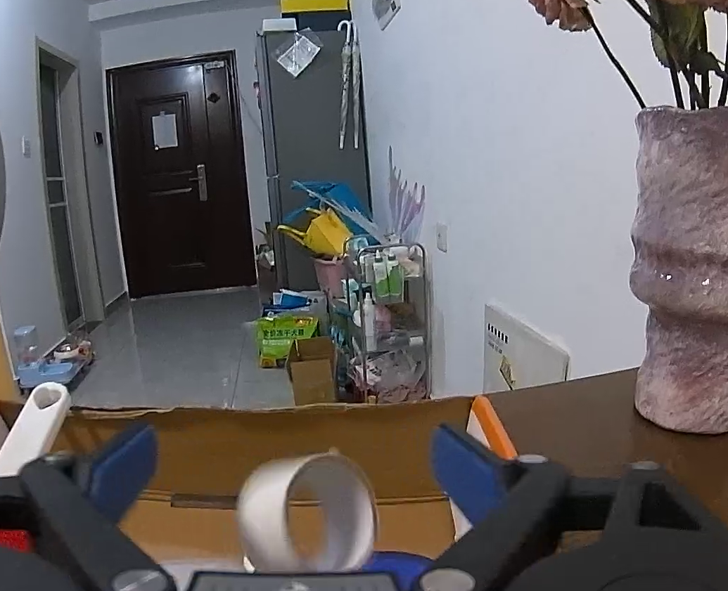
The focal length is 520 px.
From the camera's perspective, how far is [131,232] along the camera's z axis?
171.34 inches

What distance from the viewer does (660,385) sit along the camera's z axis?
0.369 meters

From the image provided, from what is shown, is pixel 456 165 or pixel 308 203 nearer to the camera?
pixel 456 165

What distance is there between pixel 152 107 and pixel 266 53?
80.14 inches

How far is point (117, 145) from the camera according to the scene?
419.0 cm

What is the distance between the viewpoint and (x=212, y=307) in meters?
4.011

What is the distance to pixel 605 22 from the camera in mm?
720

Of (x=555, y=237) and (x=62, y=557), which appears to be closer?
(x=62, y=557)

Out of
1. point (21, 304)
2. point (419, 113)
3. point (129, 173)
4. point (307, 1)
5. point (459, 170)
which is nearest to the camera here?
point (459, 170)

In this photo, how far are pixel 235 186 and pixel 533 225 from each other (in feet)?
12.206

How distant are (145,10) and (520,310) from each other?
167.18 inches

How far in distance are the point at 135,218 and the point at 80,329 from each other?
124.7 cm

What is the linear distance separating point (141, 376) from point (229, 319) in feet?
3.558

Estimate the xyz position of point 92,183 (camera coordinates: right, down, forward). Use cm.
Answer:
(-215.2, -91.8, 373.2)

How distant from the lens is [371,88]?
257.1 cm

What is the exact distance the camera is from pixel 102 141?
3998 millimetres

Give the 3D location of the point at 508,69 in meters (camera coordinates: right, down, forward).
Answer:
(0.350, -0.526, 1.117)

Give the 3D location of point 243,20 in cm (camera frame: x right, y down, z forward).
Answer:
(-100.3, -246.2, 412.2)

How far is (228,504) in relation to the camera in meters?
0.303

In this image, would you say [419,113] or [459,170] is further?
[419,113]

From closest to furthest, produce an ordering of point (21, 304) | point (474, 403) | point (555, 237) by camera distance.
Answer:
1. point (474, 403)
2. point (555, 237)
3. point (21, 304)

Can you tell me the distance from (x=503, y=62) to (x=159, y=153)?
387.0 cm

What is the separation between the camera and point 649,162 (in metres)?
0.348
